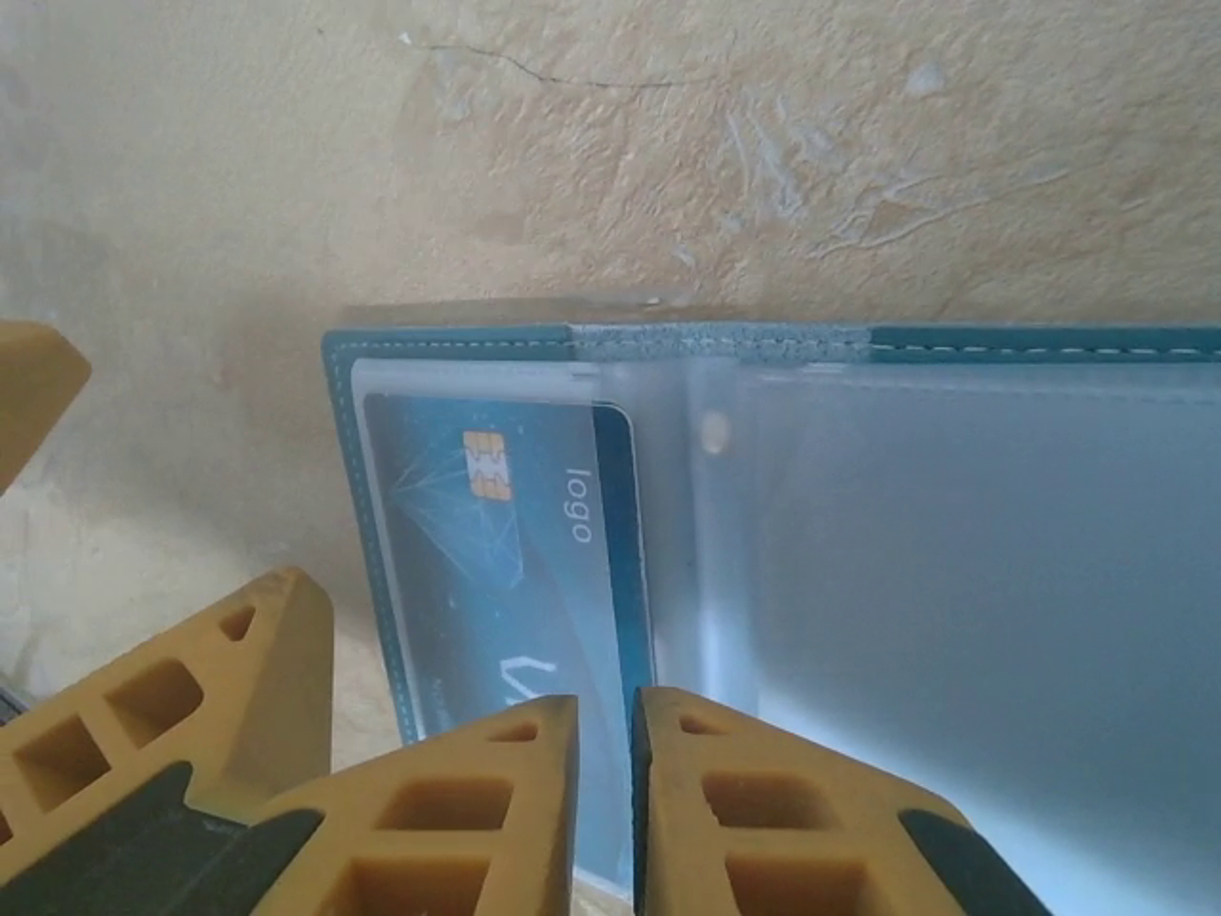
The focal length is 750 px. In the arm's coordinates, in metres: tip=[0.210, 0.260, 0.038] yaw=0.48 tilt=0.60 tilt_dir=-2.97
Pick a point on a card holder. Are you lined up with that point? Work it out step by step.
Card holder: pixel (930, 542)
Where the gripper would land if lowered vertically: (695, 645)
Gap right in the image ≈ 0.030 m
Gap up in the image ≈ 0.021 m
Image right, in the arm's axes = (cos(yaw), sin(yaw)) = (cos(0.48), sin(0.48)) = (0.887, 0.462)
Image up, in the arm's axes = (-sin(yaw), cos(yaw)) = (-0.462, 0.887)
Move = gap right × image right + gap up × image up = 0.030 × (0.887, 0.462) + 0.021 × (-0.462, 0.887) = (0.017, 0.032) m
New position = tip + move = (0.210, 0.260) + (0.017, 0.032) = (0.227, 0.292) m
Distance to move = √(0.017² + 0.032²) = 0.036 m
Lined up (within 0.02 m)? 0.036 ≥ 0.02, so no
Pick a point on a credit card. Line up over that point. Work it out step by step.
Credit card: pixel (506, 552)
Where the gripper would land if lowered vertically: (695, 645)
Gap right in the image ≈ -0.032 m
Gap up in the image ≈ 0.009 m
Image right, in the arm's axes = (cos(yaw), sin(yaw)) = (cos(0.48), sin(0.48)) = (0.887, 0.462)
Image up, in the arm's axes = (-sin(yaw), cos(yaw)) = (-0.462, 0.887)
Move = gap right × image right + gap up × image up = -0.032 × (0.887, 0.462) + 0.009 × (-0.462, 0.887) = (-0.033, -0.007) m
New position = tip + move = (0.210, 0.260) + (-0.033, -0.007) = (0.177, 0.253) m
Distance to move = √((-0.033)² + (-0.007)²) = 0.034 m
Lined up to begin with (within 0.02 m)? 0.034 ≥ 0.02, so no
